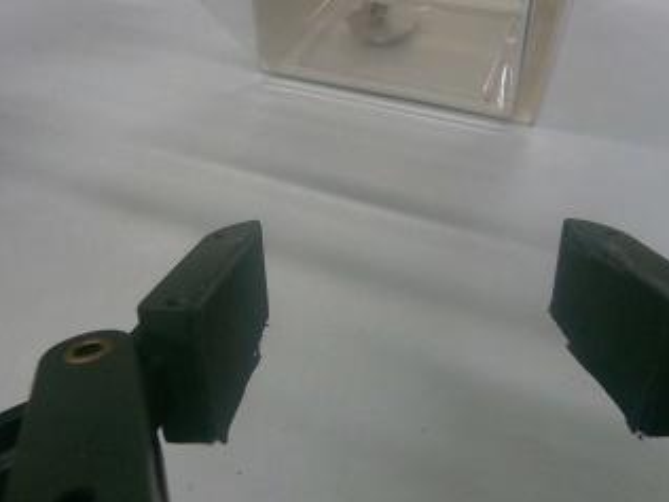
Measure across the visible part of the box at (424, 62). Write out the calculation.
True size ≈ 14.1 cm
Edge pixels: (259, 62), (553, 62)
Apparent size = 553 - 259 = 294 px
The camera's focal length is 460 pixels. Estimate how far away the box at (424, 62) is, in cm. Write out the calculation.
Depth = focal length × true size / apparent size = 460 × 14.1 / 294 = 22.1 cm
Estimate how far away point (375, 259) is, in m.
0.16
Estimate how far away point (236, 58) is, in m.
0.25
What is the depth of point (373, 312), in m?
0.15
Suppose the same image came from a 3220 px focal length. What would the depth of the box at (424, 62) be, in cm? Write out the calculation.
Depth = focal length × true size / apparent size = 3220 × 14.1 / 294 = 154.4 cm
